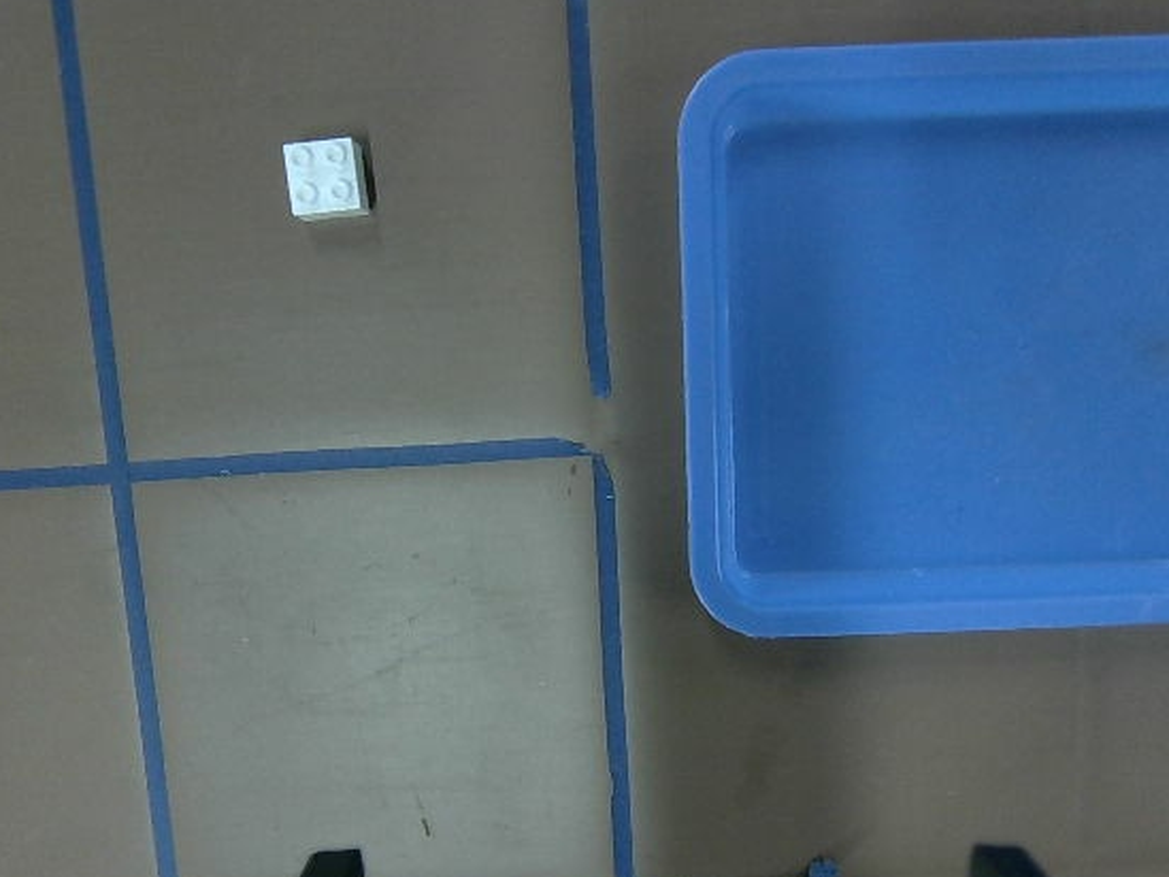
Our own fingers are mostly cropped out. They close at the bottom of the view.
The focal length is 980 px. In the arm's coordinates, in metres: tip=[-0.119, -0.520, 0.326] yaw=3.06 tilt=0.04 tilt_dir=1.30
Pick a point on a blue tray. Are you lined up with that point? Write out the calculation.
Blue tray: at (980, 260)
Spot straight below the gripper: (625, 523)
Gap right in the image ≈ 0.170 m
Gap up in the image ≈ 0.126 m
Image right, in the arm's axes = (cos(yaw), sin(yaw)) = (cos(3.06), sin(3.06)) = (-0.997, 0.082)
Image up, in the arm's axes = (-sin(yaw), cos(yaw)) = (-0.082, -0.997)
Move = gap right × image right + gap up × image up = 0.170 × (-0.997, 0.082) + 0.126 × (-0.082, -0.997) = (-0.180, -0.112) m
Goal = tip + move = (-0.119, -0.520) + (-0.180, -0.112) = (-0.299, -0.632) m
Length of the move = √((-0.180)² + (-0.112)²) = 0.212 m
Lined up (within 0.02 m)? 0.212 ≥ 0.02, so no
